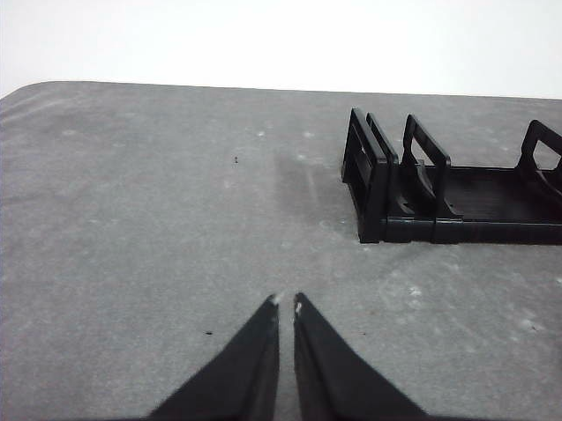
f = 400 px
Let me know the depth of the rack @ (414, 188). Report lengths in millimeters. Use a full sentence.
Relative to the camera, the rack @ (414, 188) sits at a depth of 388 millimeters.
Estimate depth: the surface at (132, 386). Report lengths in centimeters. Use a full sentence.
In this image, the depth of the surface at (132, 386) is roughly 22.3 centimeters.
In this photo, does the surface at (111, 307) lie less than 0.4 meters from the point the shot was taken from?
Yes.
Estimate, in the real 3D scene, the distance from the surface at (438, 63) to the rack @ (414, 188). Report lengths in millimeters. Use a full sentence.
The 3D distance between the surface at (438, 63) and the rack @ (414, 188) comes to 419 millimeters.
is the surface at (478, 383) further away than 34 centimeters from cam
No.
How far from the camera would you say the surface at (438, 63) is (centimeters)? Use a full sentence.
The z-distance from the camera to the surface at (438, 63) is 70.1 centimeters.
